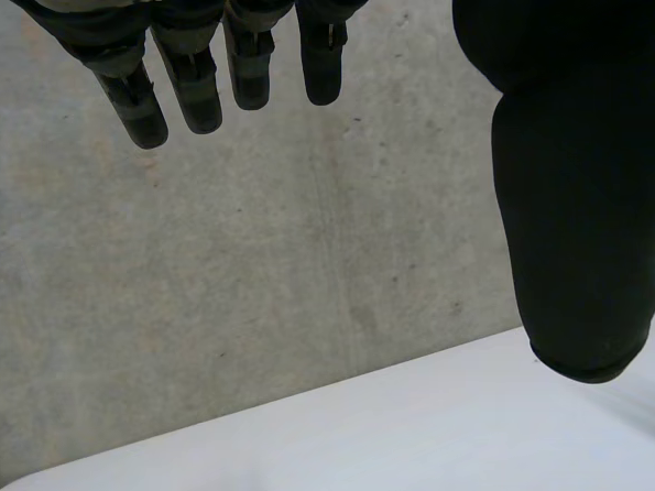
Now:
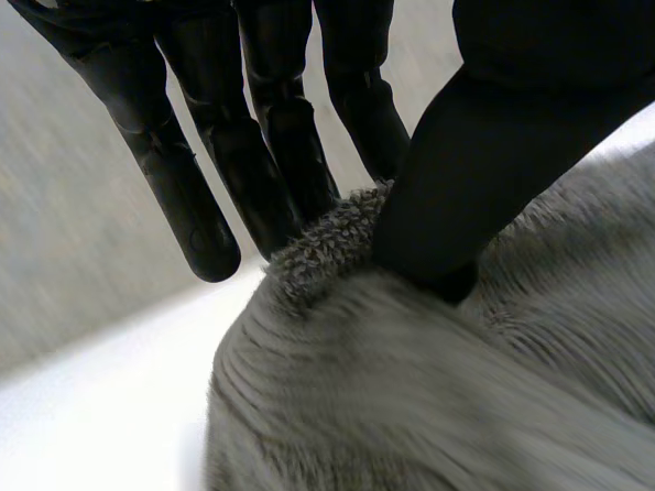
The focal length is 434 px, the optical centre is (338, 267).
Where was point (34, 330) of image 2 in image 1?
[159, 413]
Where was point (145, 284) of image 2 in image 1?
[238, 392]
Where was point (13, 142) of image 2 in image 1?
[180, 289]
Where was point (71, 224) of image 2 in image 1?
[201, 345]
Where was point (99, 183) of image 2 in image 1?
[225, 320]
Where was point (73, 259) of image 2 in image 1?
[196, 368]
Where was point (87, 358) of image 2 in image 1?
[192, 445]
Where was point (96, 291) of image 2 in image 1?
[205, 392]
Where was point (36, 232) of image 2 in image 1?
[178, 348]
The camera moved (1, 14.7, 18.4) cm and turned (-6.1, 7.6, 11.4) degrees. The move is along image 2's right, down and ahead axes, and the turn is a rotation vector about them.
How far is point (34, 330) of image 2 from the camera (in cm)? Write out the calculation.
In image 1: (159, 413)
Lens distortion: small
Without the rotation = (159, 413) rotated by (6.1, -7.6, -11.4) degrees = (125, 409)
Disparity in x = 125 - 34 = 91 px
Pixels from centre = 125 - 338 = -213 px
Depth = (focal length * move right - pixels from centre * move ahead) / disparity = (434 * 1 - (-213) * 18.4) / 91 = (434 - (-3919.2)) / 91 = 4353.2 / 91 = 47.8 cm
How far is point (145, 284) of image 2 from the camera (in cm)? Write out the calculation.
In image 1: (238, 392)
Lens distortion: small
Without the rotation = (238, 392) rotated by (6.1, -7.6, -11.4) degrees = (202, 370)
Disparity in y = 370 - 284 = 86 px
Pixels from centre = 370 - 267 = 103 px
Depth = (focal length * move down - pixels from centre * move ahead) / disparity = (434 * 14.7 - 103 * 18.4) / 86 = (6379.8 - 1895.2) / 86 = 4484.6 / 86 = 52.1 cm
